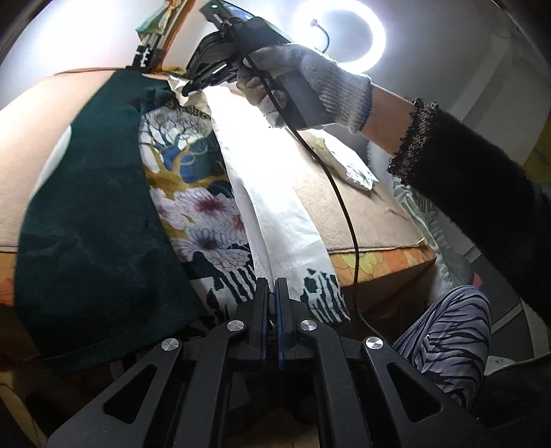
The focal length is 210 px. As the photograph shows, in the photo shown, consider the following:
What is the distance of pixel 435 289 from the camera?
1.806 feet

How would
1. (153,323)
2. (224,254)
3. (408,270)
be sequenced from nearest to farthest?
(153,323) → (224,254) → (408,270)

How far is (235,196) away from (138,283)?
10.4 cm

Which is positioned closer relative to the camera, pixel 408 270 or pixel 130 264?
pixel 130 264

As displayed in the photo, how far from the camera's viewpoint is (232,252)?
5.75 inches

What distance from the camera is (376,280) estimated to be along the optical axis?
0.769 feet

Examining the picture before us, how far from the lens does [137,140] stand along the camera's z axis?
16.6 centimetres

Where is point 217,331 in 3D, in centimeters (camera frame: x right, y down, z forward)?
(-2.0, 3.9, 7.2)

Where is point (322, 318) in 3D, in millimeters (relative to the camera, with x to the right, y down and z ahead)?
(37, 64, 140)

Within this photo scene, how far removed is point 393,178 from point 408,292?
45.5 cm

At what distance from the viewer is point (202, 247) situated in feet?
0.446

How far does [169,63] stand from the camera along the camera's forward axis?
0.392 m

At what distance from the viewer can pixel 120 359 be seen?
0.227ft

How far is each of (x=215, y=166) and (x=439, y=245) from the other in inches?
47.69

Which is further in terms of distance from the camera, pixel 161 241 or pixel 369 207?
pixel 369 207

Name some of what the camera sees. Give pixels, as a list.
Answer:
- ring light (340,37)

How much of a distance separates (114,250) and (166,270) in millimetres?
36

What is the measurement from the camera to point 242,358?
6.4 cm
